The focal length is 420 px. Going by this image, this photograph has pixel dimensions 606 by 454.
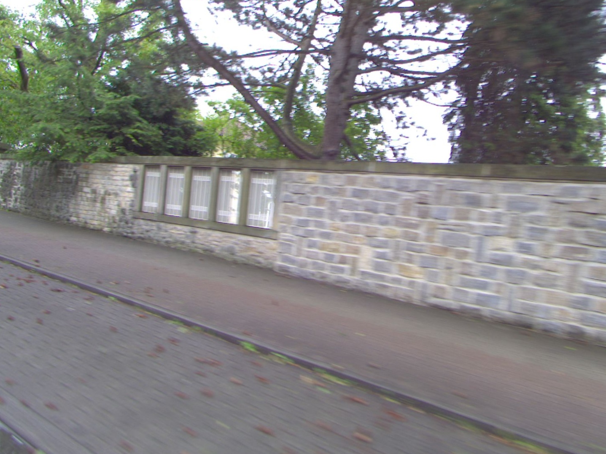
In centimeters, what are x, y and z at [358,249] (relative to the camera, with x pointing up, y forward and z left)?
(-40, 760, -104)

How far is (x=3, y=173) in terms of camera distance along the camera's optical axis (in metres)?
17.1

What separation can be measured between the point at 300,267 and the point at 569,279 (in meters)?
4.71

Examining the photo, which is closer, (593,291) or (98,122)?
(593,291)

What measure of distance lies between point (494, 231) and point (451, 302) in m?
1.29

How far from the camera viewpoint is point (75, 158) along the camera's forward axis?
40.2 ft

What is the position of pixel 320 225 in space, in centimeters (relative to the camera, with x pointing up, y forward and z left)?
(2, 809, -35)

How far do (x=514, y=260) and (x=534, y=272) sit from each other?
31cm

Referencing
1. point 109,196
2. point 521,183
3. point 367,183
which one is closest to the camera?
point 521,183

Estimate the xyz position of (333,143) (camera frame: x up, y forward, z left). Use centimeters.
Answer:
(194, 1000, -74)

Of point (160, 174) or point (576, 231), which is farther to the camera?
point (160, 174)

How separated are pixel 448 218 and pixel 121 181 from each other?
30.5 ft

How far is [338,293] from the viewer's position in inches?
286

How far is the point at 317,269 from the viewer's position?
810 centimetres

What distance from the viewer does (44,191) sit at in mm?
14640

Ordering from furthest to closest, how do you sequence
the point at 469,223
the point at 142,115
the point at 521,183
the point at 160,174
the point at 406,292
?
1. the point at 142,115
2. the point at 160,174
3. the point at 406,292
4. the point at 469,223
5. the point at 521,183

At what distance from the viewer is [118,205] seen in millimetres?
12056

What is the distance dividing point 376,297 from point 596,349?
3.30 meters

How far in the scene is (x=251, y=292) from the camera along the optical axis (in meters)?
6.70

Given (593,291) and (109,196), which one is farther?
(109,196)

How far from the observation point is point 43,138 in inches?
491

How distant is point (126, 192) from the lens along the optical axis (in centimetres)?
1190

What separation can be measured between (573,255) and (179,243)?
27.6 feet
